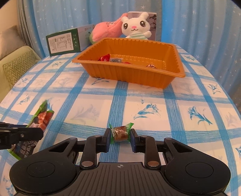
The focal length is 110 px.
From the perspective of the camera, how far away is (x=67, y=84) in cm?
29.2

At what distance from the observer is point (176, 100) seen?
0.762 ft

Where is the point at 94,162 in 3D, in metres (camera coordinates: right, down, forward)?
(-0.015, 0.034, 0.058)

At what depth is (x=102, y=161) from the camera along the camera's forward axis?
0.151m

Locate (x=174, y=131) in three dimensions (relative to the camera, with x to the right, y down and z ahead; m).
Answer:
(0.096, 0.048, 0.179)

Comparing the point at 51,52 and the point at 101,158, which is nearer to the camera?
the point at 101,158

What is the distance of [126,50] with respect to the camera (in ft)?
1.250

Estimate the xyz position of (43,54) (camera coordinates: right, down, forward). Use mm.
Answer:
(-952, -613, 1057)

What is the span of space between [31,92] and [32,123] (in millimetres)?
222

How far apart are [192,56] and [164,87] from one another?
351 millimetres

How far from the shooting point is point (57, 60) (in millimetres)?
432

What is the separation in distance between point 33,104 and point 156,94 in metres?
0.321

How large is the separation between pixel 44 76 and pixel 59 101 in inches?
7.68

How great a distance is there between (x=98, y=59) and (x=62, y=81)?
0.424 ft

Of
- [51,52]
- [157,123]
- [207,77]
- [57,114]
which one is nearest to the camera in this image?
[157,123]

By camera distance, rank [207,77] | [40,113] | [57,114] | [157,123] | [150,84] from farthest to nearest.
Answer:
[207,77], [150,84], [57,114], [157,123], [40,113]

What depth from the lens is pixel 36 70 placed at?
1.261 feet

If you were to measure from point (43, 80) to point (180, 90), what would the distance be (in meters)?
0.426

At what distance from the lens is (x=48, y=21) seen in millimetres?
737

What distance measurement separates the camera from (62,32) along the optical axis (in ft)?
1.335

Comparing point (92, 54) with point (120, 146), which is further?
point (92, 54)

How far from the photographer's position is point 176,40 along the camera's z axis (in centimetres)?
58.7
